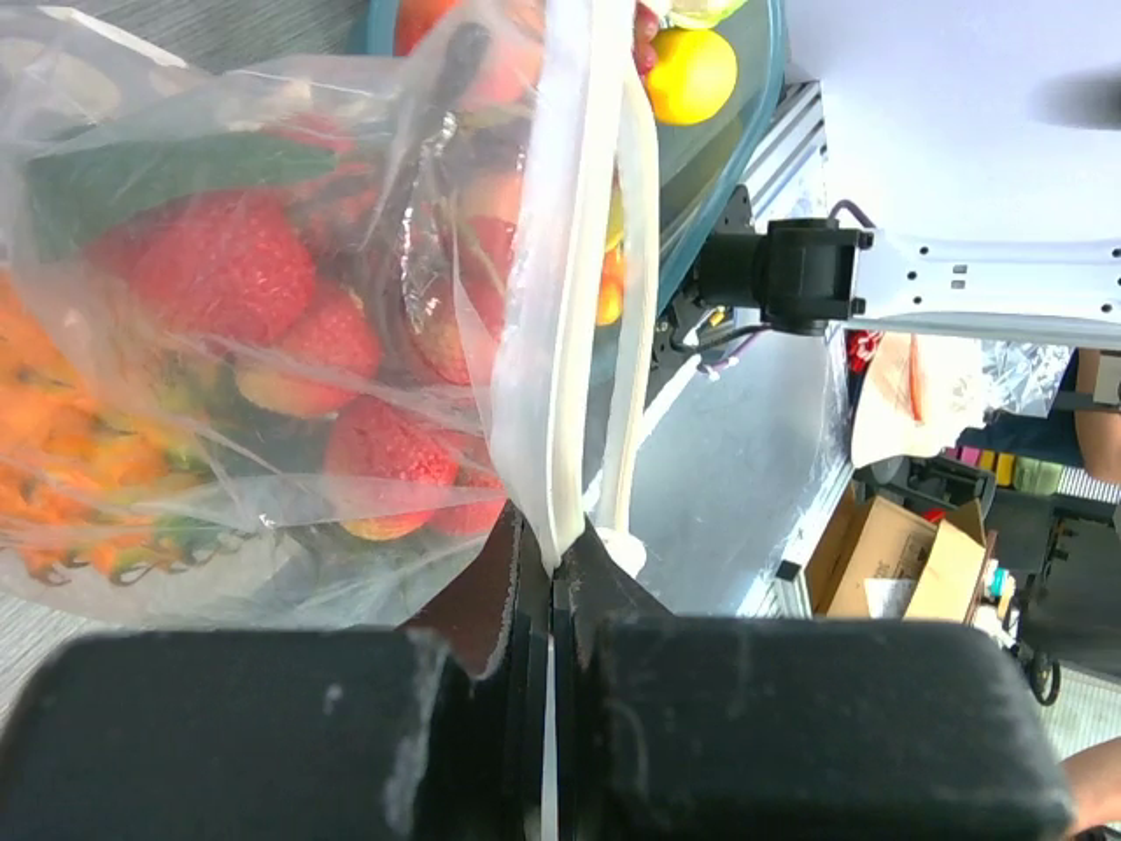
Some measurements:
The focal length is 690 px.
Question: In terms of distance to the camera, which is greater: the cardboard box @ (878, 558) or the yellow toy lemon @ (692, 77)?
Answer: the cardboard box

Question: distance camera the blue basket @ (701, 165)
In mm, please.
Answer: 524 mm

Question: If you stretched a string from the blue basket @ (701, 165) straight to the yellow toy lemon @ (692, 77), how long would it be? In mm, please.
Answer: 71 mm

